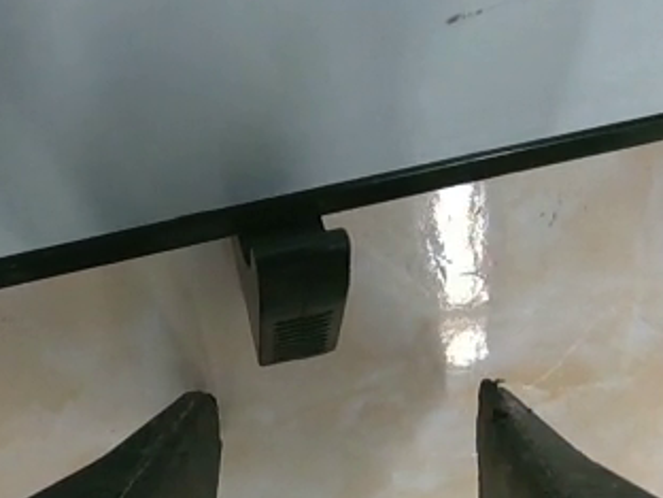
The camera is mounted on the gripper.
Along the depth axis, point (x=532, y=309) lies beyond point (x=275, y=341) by 2.7 cm.
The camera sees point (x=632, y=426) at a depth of 17.3 cm.
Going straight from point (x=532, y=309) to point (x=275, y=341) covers 5.5 cm.
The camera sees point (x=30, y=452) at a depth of 14.5 cm.
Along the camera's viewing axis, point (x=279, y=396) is 15.3 cm out.
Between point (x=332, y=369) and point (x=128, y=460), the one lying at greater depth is point (x=332, y=369).
